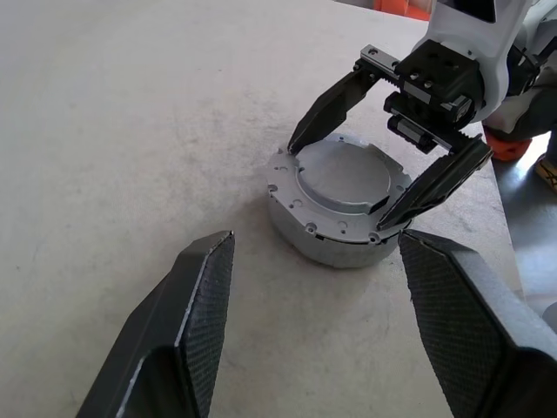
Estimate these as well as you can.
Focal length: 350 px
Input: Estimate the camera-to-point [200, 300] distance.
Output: 6.9 centimeters
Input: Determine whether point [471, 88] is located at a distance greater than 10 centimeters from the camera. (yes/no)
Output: yes
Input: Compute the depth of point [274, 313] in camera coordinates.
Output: 19.9 centimeters
